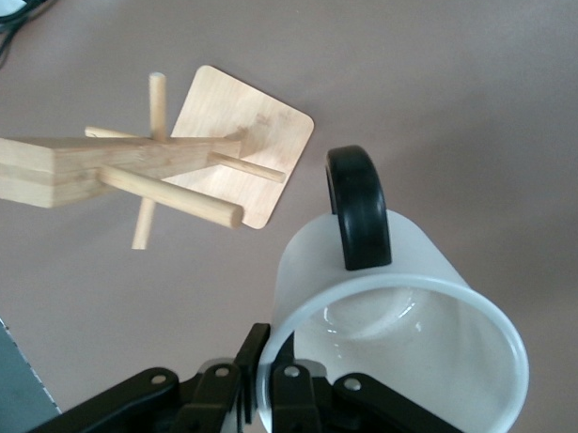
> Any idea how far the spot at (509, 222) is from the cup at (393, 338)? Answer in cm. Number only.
34.8
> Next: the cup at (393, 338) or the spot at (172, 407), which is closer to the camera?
spot at (172, 407)
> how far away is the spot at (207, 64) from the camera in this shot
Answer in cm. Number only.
45.4
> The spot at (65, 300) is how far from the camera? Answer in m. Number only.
0.548
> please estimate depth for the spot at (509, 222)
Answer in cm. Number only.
45.7
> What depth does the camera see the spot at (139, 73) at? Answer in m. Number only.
0.466
